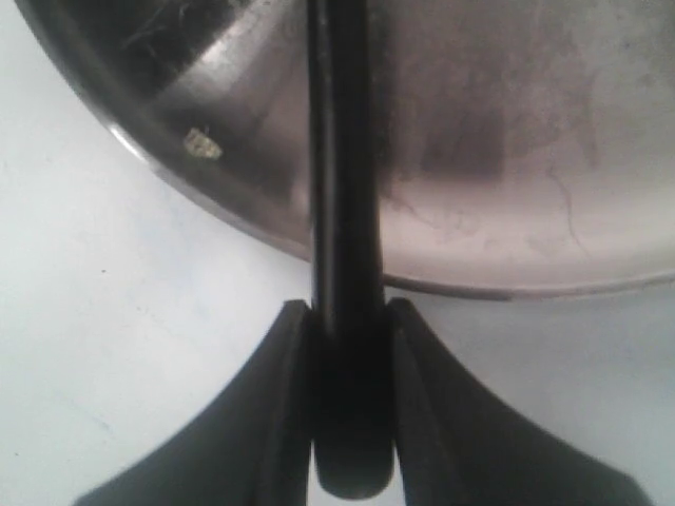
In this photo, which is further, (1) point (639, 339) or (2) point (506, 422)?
(1) point (639, 339)

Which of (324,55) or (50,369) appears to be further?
(50,369)

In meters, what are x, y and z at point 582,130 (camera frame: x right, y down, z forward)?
(0.058, -0.024, 0.123)

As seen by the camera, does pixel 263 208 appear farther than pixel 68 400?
No

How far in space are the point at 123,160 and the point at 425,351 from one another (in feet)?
0.340

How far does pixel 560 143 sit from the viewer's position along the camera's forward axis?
124 mm

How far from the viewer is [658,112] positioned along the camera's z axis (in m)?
0.118

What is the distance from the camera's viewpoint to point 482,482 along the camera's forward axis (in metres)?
0.059

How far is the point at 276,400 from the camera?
79mm

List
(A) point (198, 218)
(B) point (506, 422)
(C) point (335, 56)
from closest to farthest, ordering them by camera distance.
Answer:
(B) point (506, 422) → (C) point (335, 56) → (A) point (198, 218)

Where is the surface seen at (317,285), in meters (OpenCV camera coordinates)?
(-0.004, 0.012, 0.114)

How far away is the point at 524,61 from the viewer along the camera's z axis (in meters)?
0.124

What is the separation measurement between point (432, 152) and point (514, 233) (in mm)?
28

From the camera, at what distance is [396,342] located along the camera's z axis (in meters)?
0.105

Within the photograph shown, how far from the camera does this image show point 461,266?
12.8 centimetres

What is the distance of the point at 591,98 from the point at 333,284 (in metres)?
0.074

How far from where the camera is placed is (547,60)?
0.123 m

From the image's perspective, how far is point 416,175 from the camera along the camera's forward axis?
0.131 metres

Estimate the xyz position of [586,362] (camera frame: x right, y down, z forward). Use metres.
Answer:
(0.063, 0.033, 0.132)

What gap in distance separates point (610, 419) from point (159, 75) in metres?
0.146

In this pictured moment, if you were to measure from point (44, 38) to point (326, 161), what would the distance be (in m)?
0.086

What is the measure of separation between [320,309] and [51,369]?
10.1 cm

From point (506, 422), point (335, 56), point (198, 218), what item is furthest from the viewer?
point (198, 218)
